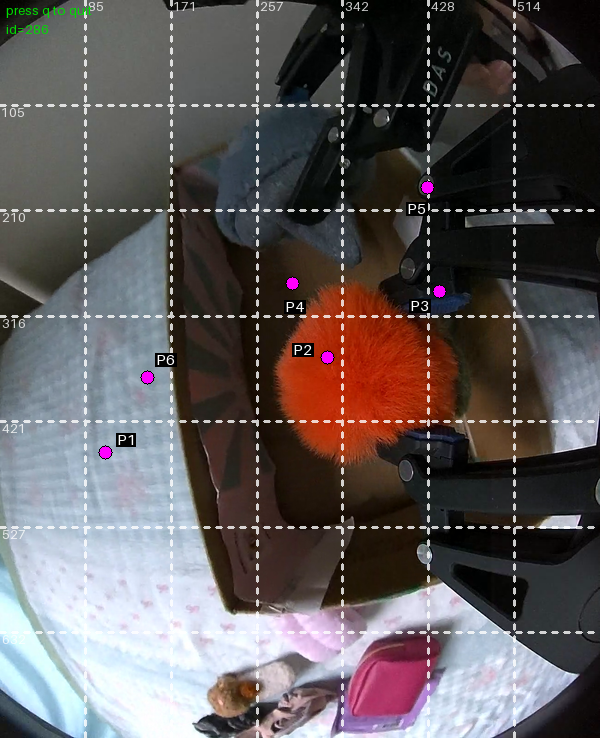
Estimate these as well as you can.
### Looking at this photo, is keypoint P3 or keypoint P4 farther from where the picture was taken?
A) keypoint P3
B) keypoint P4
B

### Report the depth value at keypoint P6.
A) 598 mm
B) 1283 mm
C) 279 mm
C

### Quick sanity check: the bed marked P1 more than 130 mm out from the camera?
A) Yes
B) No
A

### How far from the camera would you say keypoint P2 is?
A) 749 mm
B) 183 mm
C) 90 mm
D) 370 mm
C

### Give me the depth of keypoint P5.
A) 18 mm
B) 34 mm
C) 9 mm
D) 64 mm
D

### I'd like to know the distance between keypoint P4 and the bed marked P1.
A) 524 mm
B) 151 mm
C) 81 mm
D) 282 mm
D

